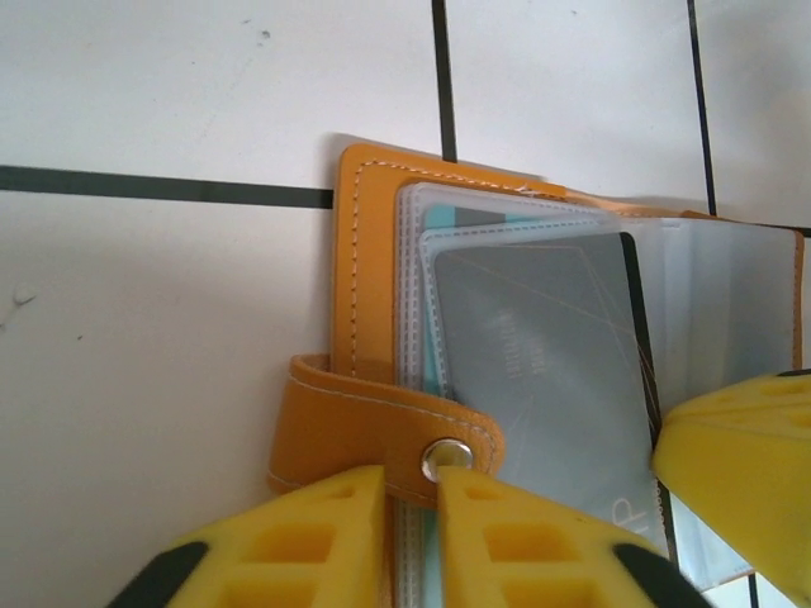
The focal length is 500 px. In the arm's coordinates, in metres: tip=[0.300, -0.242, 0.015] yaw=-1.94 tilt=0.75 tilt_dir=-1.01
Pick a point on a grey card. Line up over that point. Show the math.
Grey card: at (545, 367)
Spot straight below the gripper: (410, 489)
Offset right in the picture ≈ 0.030 m
Offset up in the picture ≈ 0.022 m
Picture right, in the arm's axes = (cos(yaw), sin(yaw)) = (cos(-1.94), sin(-1.94)) = (-0.361, -0.933)
Picture up, in the arm's axes = (-sin(yaw), cos(yaw)) = (0.933, -0.361)
Move = offset right × picture right + offset up × picture up = 0.030 × (-0.361, -0.933) + 0.022 × (0.933, -0.361) = (0.010, -0.036) m
Target = tip + move = (0.300, -0.242) + (0.010, -0.036) = (0.310, -0.278) m
Distance to move = √(0.010² + (-0.036)²) = 0.037 m
Lined up before the move (within 0.02 m)? 0.037 ≥ 0.02, so no
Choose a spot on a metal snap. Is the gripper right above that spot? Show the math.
Metal snap: at (446, 459)
Spot straight below the gripper: (410, 489)
Offset right in the picture ≈ 0.001 m
Offset up in the picture ≈ 0.007 m
Picture right, in the arm's axes = (cos(yaw), sin(yaw)) = (cos(-1.94), sin(-1.94)) = (-0.361, -0.933)
Picture up, in the arm's axes = (-sin(yaw), cos(yaw)) = (0.933, -0.361)
Move = offset right × picture right + offset up × picture up = 0.001 × (-0.361, -0.933) + 0.007 × (0.933, -0.361) = (0.006, -0.003) m
Target = tip + move = (0.300, -0.242) + (0.006, -0.003) = (0.306, -0.245) m
Distance to move = √(0.006² + (-0.003)²) = 0.007 m
Lined up (within 0.02 m)? 0.007 < 0.02, so yes
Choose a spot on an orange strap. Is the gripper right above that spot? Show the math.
Orange strap: at (368, 431)
Spot straight below the gripper: (410, 489)
Offset right in the picture ≈ -0.012 m
Offset up in the picture ≈ 0.011 m
Picture right, in the arm's axes = (cos(yaw), sin(yaw)) = (cos(-1.94), sin(-1.94)) = (-0.361, -0.933)
Picture up, in the arm's axes = (-sin(yaw), cos(yaw)) = (0.933, -0.361)
Move = offset right × picture right + offset up × picture up = -0.012 × (-0.361, -0.933) + 0.011 × (0.933, -0.361) = (0.015, 0.007) m
Target = tip + move = (0.300, -0.242) + (0.015, 0.007) = (0.315, -0.235) m
Distance to move = √(0.015² + 0.007²) = 0.017 m
Lined up (within 0.02 m)? 0.017 < 0.02, so yes
